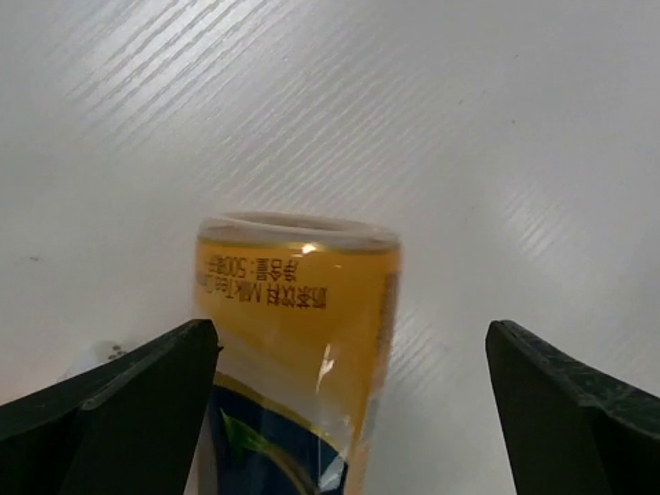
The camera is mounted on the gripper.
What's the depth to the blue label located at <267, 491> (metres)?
The blue label located at <267, 491> sits about 0.146 metres away.

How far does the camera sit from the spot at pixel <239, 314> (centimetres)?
Roughly 14.1 centimetres from the viewpoint.

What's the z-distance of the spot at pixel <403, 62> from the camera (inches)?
I'd say 8.0 inches.

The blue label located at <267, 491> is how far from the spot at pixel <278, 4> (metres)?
That's roughly 0.158 metres.

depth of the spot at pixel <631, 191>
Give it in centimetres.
Looks like 22.6 centimetres.

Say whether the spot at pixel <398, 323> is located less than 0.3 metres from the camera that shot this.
Yes.

